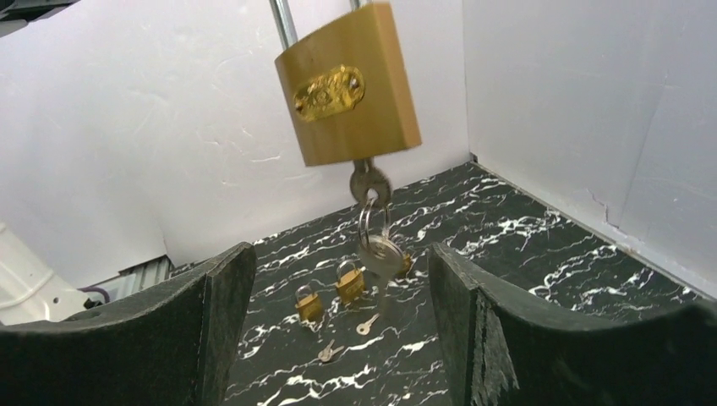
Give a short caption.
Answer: A brass lock is held up close to the camera above a black, white-veined surface.
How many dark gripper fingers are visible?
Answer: Two
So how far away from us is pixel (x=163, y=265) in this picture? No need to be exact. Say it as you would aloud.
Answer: Seventy-six centimetres
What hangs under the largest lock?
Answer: Keys on a ring
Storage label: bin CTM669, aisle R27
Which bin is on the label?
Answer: The label says bin CTM669.
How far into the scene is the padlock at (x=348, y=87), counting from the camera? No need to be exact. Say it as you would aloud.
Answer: Twelve centimetres
